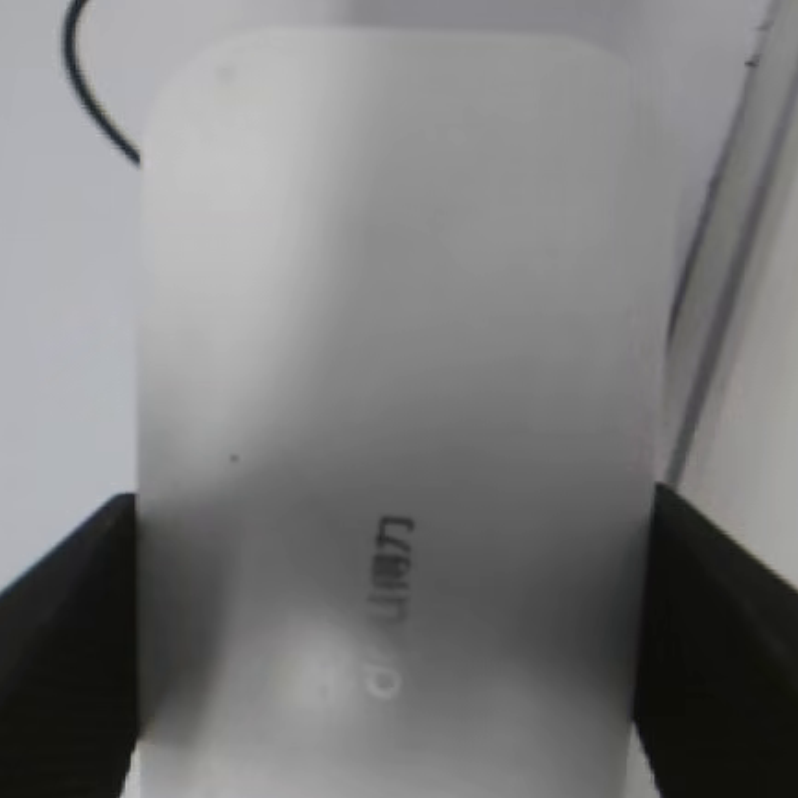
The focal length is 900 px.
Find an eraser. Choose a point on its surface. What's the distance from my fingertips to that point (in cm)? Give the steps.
Where the fingertips would meet: pixel (386, 548), depth ≈ 12.1 cm
Eraser: pixel (391, 428), depth ≈ 10.4 cm
Forward = object depth - fingertip depth = 10.4 - 12.1 = -1.7 cm
Right of the fingertips ≈ 0.1 cm
Down from the fingertips ≈ -1.7 cm
Total distance = √(forward² + right² + down²) = √((-1.7)² + 0.1² + (-1.7)²) = 2.4 cm
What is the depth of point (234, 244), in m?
0.103
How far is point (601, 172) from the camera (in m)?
0.103
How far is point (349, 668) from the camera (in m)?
0.106
